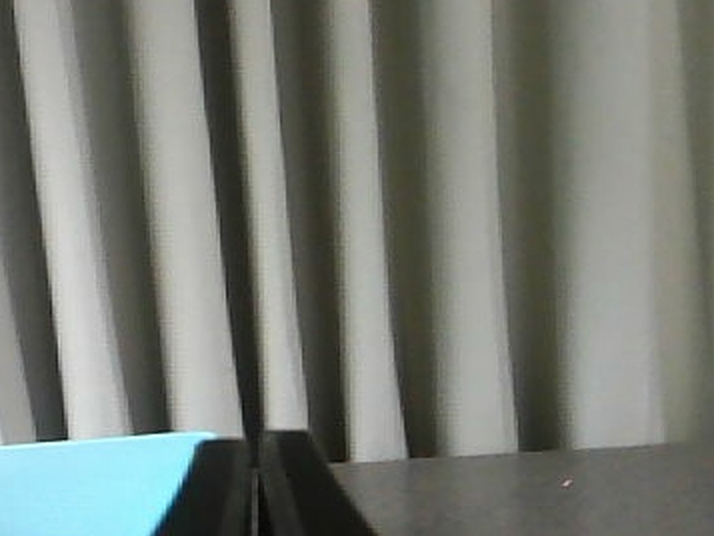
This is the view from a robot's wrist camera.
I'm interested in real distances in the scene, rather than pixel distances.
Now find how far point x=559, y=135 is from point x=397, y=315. ~19.7 cm.
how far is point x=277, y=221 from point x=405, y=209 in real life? ~10.9 cm.
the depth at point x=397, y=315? ~83.8 cm.
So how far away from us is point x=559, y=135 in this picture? ~78.8 cm.
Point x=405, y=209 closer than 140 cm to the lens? Yep.
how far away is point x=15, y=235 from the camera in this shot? ~79.7 cm.
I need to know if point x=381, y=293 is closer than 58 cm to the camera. Nope.
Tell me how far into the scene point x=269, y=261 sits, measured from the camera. ~79.6 cm.
